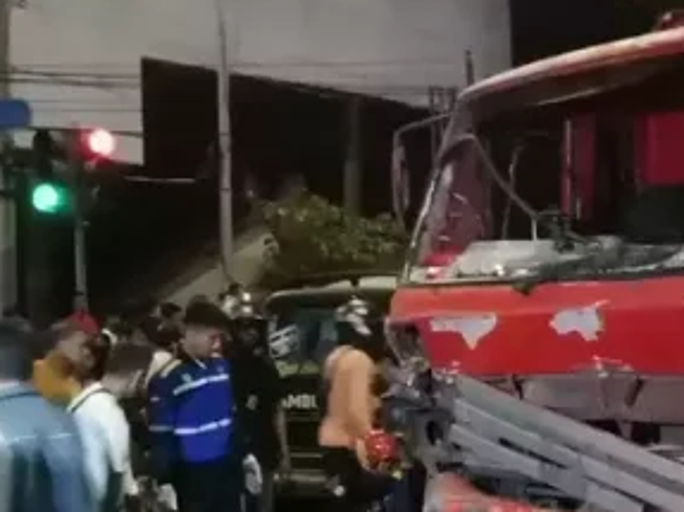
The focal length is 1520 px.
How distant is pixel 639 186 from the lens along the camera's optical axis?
6.08 meters

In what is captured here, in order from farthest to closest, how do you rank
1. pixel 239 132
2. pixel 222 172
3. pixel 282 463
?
pixel 239 132 → pixel 222 172 → pixel 282 463

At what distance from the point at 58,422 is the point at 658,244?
224 centimetres

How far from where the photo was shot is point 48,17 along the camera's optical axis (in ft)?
65.4

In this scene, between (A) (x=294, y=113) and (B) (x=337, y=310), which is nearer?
(B) (x=337, y=310)

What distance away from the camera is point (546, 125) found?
5903 mm

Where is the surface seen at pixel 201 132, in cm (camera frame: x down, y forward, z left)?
(-214, 2709, 240)

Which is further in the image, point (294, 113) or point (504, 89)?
point (294, 113)

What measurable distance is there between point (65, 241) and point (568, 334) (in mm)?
18026

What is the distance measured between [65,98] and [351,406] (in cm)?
1261

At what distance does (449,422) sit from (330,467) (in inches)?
159

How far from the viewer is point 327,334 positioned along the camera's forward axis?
11.7 meters

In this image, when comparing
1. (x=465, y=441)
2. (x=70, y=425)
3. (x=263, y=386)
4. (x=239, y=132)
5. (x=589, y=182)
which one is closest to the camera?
(x=70, y=425)

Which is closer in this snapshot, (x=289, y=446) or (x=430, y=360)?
(x=430, y=360)

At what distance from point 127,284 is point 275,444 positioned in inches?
687

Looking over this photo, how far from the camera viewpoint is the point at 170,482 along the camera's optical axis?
7.47 meters

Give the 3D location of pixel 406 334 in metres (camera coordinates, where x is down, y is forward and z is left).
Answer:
(0.29, 5.59, -0.24)

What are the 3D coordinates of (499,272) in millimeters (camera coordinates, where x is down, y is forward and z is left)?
(58, 5339, -552)

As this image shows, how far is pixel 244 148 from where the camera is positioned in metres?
28.5

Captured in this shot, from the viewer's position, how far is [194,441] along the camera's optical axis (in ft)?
24.0

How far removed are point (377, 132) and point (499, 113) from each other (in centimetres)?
2340

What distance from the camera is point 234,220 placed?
2670 centimetres

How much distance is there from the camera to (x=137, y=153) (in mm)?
21914
